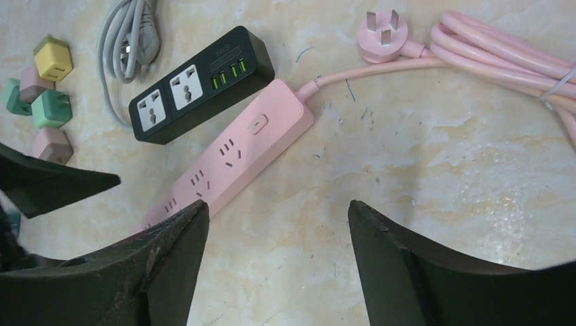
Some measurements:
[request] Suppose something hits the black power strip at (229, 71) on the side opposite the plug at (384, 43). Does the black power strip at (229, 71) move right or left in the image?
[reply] Right.
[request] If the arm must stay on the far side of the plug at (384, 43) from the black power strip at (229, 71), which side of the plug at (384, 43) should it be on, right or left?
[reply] Right.
